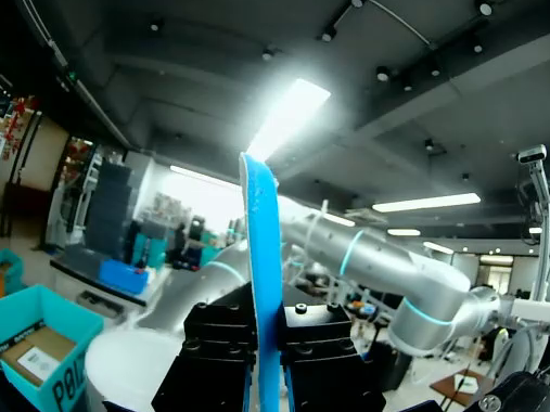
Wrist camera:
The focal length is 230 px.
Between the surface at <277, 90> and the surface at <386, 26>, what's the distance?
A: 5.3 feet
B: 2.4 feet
A

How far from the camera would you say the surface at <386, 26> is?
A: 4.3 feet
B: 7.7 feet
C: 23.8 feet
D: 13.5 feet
A

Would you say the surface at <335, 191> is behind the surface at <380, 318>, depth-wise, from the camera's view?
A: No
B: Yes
B

